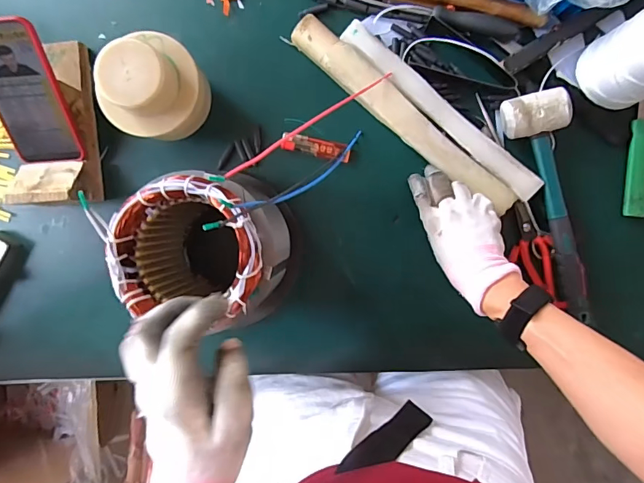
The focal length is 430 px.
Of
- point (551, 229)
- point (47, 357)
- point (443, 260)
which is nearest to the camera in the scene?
point (443, 260)

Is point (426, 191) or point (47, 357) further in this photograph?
point (47, 357)

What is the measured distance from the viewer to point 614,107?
492 millimetres

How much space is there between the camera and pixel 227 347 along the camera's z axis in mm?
293

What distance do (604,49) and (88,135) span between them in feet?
2.033

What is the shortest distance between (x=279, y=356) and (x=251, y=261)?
23.5 centimetres

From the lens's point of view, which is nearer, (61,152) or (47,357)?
(61,152)

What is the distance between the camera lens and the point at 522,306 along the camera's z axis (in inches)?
15.19

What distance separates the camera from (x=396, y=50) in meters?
0.527

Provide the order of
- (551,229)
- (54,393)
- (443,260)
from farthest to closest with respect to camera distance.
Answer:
(54,393), (551,229), (443,260)

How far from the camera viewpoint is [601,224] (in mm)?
518

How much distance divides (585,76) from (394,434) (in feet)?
1.501

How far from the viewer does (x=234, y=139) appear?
21.73 inches

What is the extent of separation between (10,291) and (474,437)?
23.52 inches

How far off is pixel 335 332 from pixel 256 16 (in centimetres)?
41.9

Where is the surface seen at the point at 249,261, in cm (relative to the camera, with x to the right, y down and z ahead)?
(-6.3, 1.7, 38.8)

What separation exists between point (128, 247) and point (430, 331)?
0.372m

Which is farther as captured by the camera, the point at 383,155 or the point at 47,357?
the point at 47,357

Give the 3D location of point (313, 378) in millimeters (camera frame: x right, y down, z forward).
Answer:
(-11, 187, 612)

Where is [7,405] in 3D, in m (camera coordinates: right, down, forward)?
(-0.824, 0.428, 1.202)

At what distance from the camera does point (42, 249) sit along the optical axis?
0.592 meters

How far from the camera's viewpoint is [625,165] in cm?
50.7

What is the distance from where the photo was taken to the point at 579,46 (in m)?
0.501
